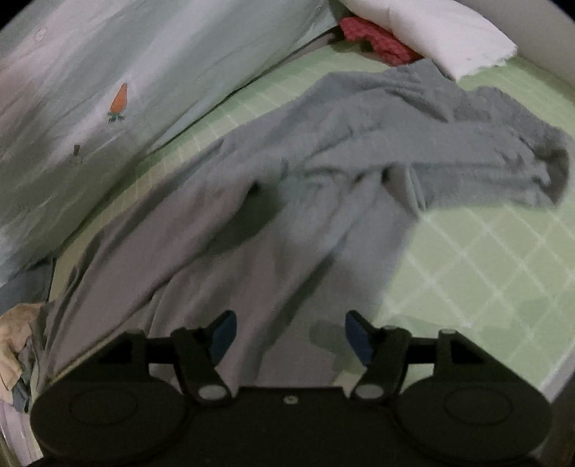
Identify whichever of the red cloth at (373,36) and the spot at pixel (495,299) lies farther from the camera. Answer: red cloth at (373,36)
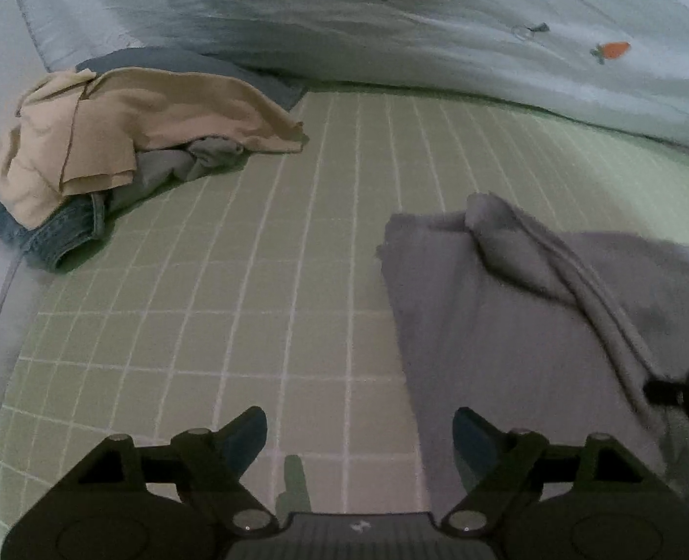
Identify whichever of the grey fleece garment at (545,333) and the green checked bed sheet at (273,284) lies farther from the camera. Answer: green checked bed sheet
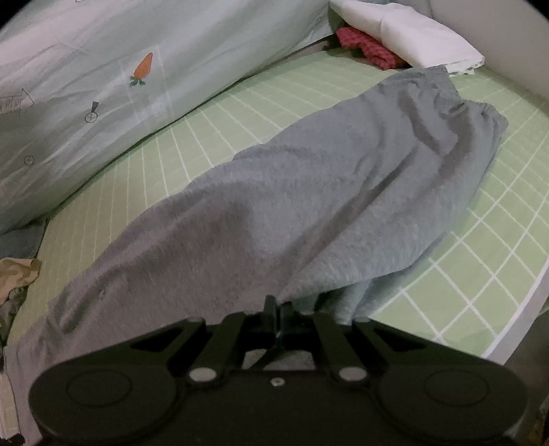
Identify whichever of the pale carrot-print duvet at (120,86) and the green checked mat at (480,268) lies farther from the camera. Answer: pale carrot-print duvet
